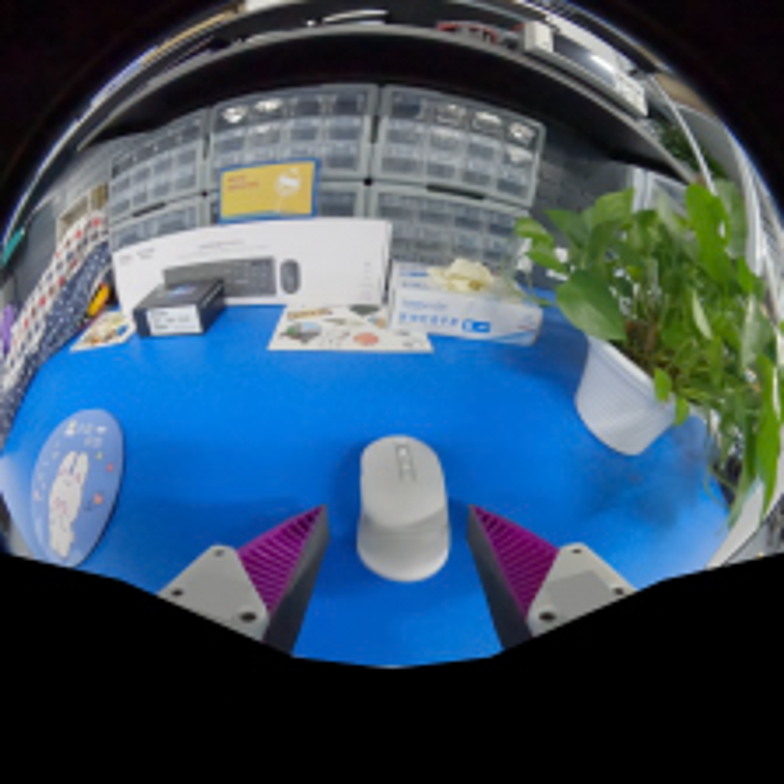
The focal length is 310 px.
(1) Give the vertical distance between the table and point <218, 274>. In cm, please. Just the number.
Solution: 6.1
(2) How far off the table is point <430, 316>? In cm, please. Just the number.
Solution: 2.9
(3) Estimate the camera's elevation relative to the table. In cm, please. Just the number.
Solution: 21.0
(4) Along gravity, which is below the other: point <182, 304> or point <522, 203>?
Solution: point <182, 304>
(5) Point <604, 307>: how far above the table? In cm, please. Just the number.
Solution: 14.7
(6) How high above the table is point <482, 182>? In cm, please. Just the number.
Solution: 22.5
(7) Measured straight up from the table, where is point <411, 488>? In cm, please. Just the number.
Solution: 3.1
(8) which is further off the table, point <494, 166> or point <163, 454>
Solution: point <494, 166>
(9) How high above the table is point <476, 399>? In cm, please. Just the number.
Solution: 0.0
